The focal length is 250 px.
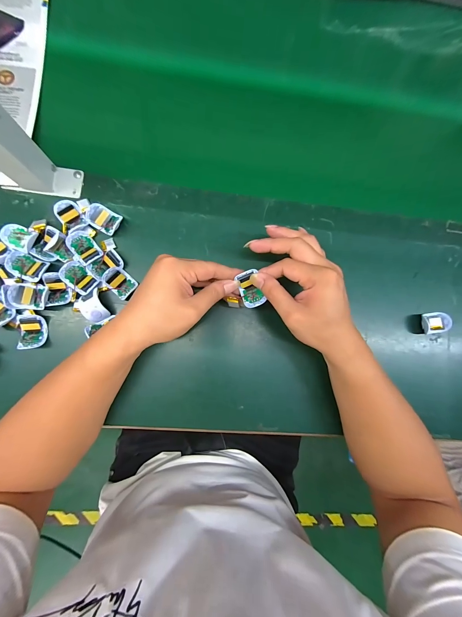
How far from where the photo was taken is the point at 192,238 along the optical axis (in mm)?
354

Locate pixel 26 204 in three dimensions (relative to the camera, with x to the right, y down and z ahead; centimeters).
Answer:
(-27.0, -13.8, 33.3)

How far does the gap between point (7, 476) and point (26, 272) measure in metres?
0.224

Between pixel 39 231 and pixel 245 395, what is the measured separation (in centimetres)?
34.7

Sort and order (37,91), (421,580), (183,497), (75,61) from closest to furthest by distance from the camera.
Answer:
1. (421,580)
2. (183,497)
3. (37,91)
4. (75,61)

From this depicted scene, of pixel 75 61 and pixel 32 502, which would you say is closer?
pixel 32 502

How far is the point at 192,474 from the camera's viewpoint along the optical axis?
371 mm

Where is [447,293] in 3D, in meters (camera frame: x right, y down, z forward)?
(0.337, -0.023, 0.392)

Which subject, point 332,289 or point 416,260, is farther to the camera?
point 416,260

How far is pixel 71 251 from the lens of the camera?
0.323 m

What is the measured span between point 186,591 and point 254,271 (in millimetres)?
289

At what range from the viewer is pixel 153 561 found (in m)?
0.218

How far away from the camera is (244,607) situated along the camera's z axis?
19.1cm

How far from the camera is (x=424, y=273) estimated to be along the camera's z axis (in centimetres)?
38.9

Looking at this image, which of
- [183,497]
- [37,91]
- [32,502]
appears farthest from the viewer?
[37,91]

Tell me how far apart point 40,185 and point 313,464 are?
137.1 centimetres

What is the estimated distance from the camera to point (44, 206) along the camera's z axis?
33.8 centimetres

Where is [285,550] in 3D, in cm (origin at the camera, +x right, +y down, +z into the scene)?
(5.4, 24.1, 25.1)

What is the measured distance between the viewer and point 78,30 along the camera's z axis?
1.266 feet

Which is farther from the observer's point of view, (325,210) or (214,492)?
(325,210)

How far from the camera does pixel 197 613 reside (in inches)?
7.30

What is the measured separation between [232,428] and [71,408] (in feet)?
0.662

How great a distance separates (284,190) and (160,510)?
0.950 metres
